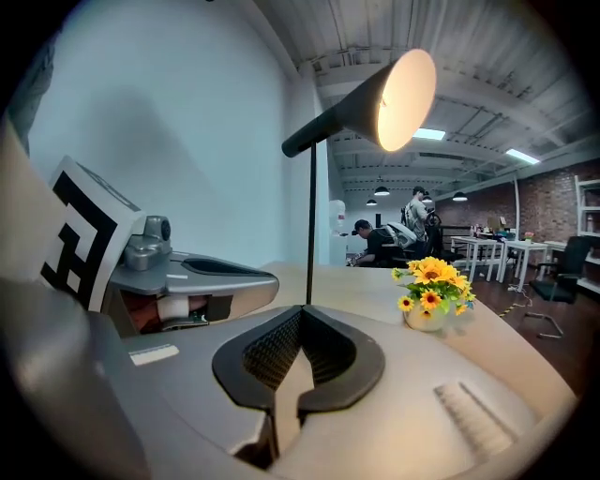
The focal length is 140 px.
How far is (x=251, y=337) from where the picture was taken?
56mm

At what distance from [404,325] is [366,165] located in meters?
5.102

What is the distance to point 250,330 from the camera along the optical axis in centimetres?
6.2

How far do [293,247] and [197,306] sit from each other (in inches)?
43.36

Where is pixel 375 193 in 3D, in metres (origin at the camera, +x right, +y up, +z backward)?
(2.433, 1.408, -4.239)

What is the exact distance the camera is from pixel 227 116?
0.493m

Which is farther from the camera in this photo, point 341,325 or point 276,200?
point 276,200

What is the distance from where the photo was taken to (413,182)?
3.920m

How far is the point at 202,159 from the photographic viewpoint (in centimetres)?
42.3

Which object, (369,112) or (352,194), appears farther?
(352,194)

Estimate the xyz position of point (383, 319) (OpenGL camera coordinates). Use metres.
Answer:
(0.215, -0.218, -0.307)

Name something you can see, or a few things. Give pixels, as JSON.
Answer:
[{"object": "shade", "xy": [401, 86]}]

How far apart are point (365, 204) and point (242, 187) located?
15.014ft

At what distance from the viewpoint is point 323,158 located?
1352 millimetres

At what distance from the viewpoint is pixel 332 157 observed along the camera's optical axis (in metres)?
3.384

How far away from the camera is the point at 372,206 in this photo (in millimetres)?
4363

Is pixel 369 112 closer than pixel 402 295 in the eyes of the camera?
Yes

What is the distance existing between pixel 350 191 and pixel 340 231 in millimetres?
3252
